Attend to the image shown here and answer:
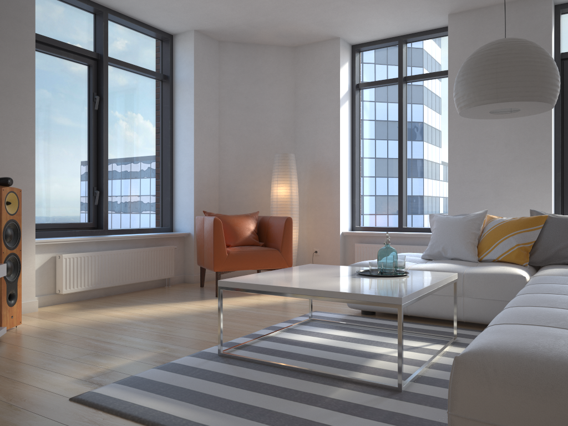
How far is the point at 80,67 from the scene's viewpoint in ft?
16.6

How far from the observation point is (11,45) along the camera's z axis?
13.1 feet

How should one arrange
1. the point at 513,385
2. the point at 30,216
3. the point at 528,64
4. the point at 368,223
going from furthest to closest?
the point at 368,223
the point at 30,216
the point at 528,64
the point at 513,385

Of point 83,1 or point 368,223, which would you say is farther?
point 368,223

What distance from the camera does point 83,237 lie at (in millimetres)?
4646

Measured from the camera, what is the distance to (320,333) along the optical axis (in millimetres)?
3361

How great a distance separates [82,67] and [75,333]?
293 cm

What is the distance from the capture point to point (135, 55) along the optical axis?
5.66 meters

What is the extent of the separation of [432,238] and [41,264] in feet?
11.4

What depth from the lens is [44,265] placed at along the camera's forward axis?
4388mm

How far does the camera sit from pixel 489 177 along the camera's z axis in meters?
5.15

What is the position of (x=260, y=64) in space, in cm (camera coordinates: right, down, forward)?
(-30, -191, 631)

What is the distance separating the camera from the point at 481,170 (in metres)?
5.19

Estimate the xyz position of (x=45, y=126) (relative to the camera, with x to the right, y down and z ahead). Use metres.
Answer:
(-2.29, -0.83, 4.73)

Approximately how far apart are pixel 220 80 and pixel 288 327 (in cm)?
379

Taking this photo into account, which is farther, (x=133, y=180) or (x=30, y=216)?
(x=133, y=180)

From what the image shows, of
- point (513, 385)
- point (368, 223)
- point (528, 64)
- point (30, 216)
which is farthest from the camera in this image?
point (368, 223)

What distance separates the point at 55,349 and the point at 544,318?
8.81 feet

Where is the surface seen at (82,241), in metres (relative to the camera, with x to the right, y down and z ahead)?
(-1.90, 0.26, 4.62)

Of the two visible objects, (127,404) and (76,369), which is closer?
(127,404)

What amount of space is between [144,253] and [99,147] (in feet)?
3.98

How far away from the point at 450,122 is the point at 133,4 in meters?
3.58

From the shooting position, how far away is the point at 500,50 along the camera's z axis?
282 centimetres
